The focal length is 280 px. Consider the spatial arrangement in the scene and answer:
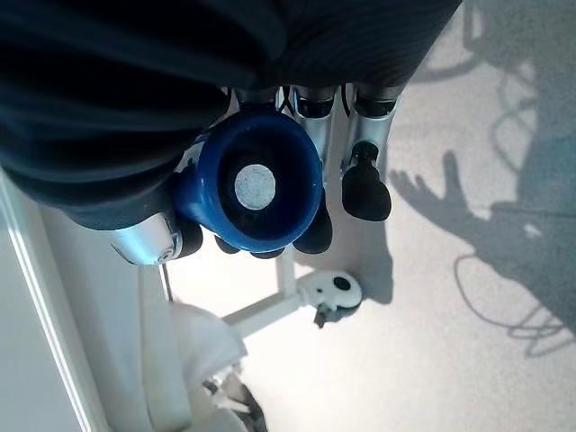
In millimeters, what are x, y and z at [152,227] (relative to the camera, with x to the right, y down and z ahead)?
(-35, -1, 82)

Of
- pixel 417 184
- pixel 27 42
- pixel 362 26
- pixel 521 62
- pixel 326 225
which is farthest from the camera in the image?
pixel 417 184

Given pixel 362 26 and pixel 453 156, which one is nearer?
pixel 362 26

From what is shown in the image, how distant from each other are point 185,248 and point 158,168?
1.69 inches

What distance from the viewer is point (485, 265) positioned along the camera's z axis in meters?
0.450

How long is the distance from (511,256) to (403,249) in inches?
6.12

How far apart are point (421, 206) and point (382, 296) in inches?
7.98

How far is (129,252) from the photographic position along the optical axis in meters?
0.094

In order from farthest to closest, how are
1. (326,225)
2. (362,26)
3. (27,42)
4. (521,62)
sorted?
1. (521,62)
2. (326,225)
3. (362,26)
4. (27,42)

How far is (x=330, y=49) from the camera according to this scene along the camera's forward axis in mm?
68

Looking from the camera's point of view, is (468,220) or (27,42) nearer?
(27,42)

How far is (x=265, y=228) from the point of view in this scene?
0.263 ft

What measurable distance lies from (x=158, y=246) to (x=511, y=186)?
1.626 ft

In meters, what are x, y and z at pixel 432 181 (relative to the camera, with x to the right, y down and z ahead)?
(0.262, -0.081, 0.472)

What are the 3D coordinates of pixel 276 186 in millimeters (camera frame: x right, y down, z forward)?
(1, -13, 83)

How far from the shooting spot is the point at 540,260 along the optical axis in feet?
1.323

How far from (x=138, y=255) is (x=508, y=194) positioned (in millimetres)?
501

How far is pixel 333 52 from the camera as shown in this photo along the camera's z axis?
0.227 feet

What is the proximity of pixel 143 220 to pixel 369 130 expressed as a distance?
102 mm

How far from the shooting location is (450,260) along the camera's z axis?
481mm

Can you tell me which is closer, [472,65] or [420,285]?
[472,65]

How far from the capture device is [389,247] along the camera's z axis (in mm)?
549

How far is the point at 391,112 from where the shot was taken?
0.123 meters
